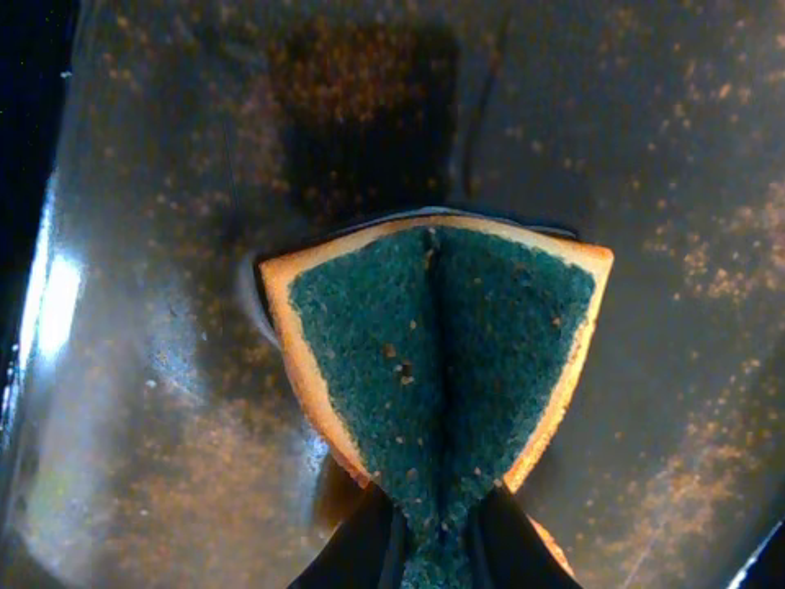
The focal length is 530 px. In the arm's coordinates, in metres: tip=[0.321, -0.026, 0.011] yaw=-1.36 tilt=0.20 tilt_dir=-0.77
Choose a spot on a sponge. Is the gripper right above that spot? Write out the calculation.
Sponge: pixel (434, 310)
Going straight down, the gripper lands at: (431, 483)
Offset right in the image ≈ 0.001 m
Offset up in the image ≈ 0.034 m
Image right, in the arm's axes = (cos(yaw), sin(yaw)) = (cos(-1.36), sin(-1.36)) = (0.209, -0.978)
Image up, in the arm's axes = (-sin(yaw), cos(yaw)) = (0.978, 0.209)
Move = offset right · image right + offset up · image up = 0.001 · (0.209, -0.978) + 0.034 · (0.978, 0.209) = (0.033, 0.006) m
Goal = tip + move = (0.321, -0.026) + (0.033, 0.006) = (0.354, -0.020) m
Distance to move = √(0.033² + 0.006²) = 0.034 m
Lined up (within 0.02 m)? 0.034 ≥ 0.02, so no
